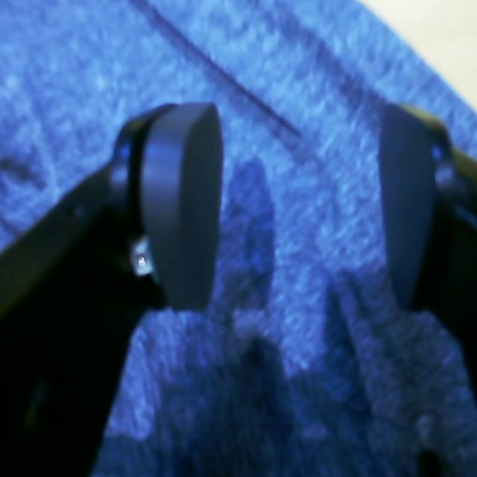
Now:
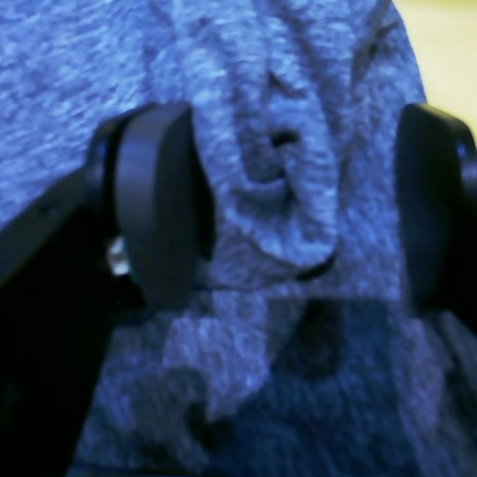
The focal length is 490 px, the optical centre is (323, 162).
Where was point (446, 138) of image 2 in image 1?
on the gripper
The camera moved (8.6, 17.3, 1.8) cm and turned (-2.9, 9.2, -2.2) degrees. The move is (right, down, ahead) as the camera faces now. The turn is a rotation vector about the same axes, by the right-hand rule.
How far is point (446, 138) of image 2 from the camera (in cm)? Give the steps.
Same point in image 1: it moves with the camera, so can't triangulate
Estimated depth ~ 8.8 cm
